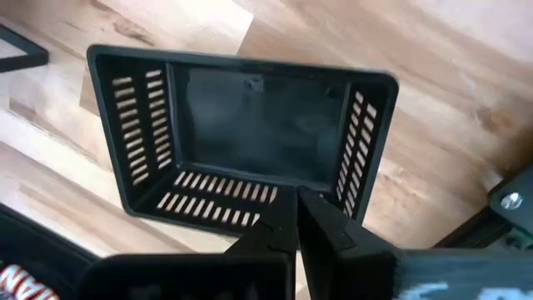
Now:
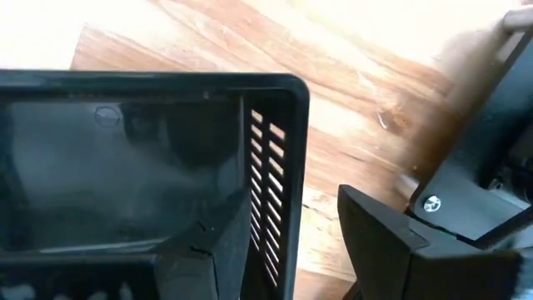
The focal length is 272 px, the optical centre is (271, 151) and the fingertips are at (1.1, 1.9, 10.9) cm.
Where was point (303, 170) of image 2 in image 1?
[384, 144]
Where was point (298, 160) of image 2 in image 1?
[382, 135]
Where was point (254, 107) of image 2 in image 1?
[358, 90]
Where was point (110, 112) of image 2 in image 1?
[256, 80]
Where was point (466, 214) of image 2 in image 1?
out of view
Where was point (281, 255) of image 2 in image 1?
[356, 203]
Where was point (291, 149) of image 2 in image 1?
[379, 125]
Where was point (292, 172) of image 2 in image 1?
[376, 144]
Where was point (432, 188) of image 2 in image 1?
[515, 188]
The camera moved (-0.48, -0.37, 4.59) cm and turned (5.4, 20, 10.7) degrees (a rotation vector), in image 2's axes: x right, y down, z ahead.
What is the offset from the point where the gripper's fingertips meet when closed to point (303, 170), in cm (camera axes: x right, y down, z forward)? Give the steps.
Same point in image 1: (384, 144)
Lens distortion: small
With the camera's turn undone = (384, 144) rotated by (-5.4, -20, -10.7) degrees = (283, 159)
Shift in x = 283 - 303 = -20 px
Pixels from centre = 283 - 271 = 12 px
Depth = (focal length × move right - pixels from centre × move ahead) / shift = (272 × (-0.48) - 12 × 4.59) / (-20) = (-130.56 - 55.08) / (-20) = -185.64 / (-20) = 9.3 cm
Right of the camera = (x - centre x) × depth / focal length = (303 - 271) × 9.3 / 272 = 1.1 cm
Down from the camera = (y - centre y) × depth / focal length = (170 - 151) × 9.3 / 272 = 0.6 cm
Offset = (right, down, depth) - fingertips = (1.1, 0.6, 9.3) - (1.1, 1.9, 10.9) = (0.0, -1.3, -1.6) cm
Between the fingers? maybe
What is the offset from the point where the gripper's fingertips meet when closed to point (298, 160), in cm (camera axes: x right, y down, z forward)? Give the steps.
Same point in image 1: (382, 135)
Lens distortion: small
With the camera's turn undone = (382, 135) rotated by (-5.4, -20, -10.7) degrees = (280, 151)
Shift in x = 280 - 298 = -18 px
Pixels from centre = 280 - 271 = 9 px
Depth = (focal length × move right - pixels from centre × move ahead) / shift = (272 × (-0.48) - 9 × 4.59) / (-18) = (-130.56 - 41.31) / (-18) = -171.87 / (-18) = 9.5 cm
Right of the camera = (x - centre x) × depth / focal length = (298 - 271) × 9.5 / 272 = 0.9 cm
Down from the camera = (y - centre y) × depth / focal length = (160 - 151) × 9.5 / 272 = 0.3 cm
Offset = (right, down, depth) - fingertips = (0.9, 0.3, 9.5) - (1.1, 1.9, 10.9) = (-0.2, -1.6, -1.4) cm
Between the fingers? no
